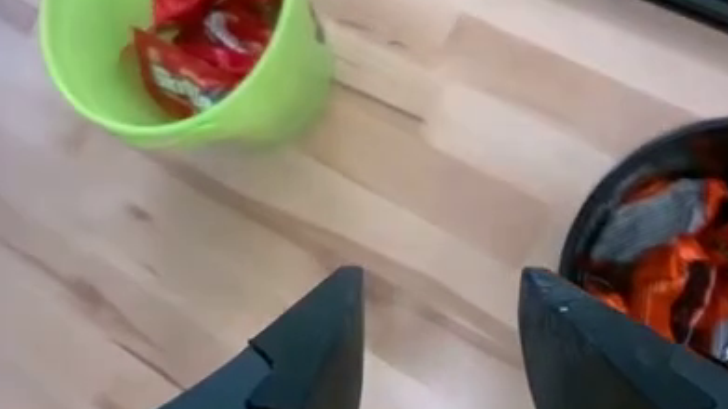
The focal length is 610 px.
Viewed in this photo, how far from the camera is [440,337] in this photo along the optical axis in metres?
0.366

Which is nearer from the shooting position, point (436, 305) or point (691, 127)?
point (691, 127)

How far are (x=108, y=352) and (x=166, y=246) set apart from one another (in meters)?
0.083

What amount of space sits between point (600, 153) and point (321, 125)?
0.178 metres

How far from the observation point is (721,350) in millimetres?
294

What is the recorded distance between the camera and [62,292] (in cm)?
44.2

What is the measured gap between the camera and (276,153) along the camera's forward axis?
1.352ft

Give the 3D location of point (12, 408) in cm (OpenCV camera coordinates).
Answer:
(-24.7, 14.4, 43.9)

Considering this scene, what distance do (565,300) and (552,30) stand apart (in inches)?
12.64

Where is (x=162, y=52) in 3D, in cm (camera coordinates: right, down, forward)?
(-11.4, -8.7, 35.2)

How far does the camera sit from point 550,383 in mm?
91

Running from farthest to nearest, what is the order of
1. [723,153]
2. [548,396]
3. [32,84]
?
[32,84], [723,153], [548,396]

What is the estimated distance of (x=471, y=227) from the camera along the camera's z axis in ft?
1.213

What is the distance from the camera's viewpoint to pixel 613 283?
0.982 ft

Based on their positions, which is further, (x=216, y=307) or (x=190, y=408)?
(x=216, y=307)

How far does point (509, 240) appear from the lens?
0.363m

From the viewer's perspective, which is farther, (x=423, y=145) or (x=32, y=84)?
(x=32, y=84)

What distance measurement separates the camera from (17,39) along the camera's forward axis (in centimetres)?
48.5

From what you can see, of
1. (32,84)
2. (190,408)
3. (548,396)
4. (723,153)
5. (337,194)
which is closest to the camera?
(190,408)

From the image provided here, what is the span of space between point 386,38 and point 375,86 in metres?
0.034

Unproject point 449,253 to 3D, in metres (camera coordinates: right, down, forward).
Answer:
(0.053, 0.030, 0.371)

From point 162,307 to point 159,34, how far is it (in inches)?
7.12

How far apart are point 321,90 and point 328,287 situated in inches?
12.13
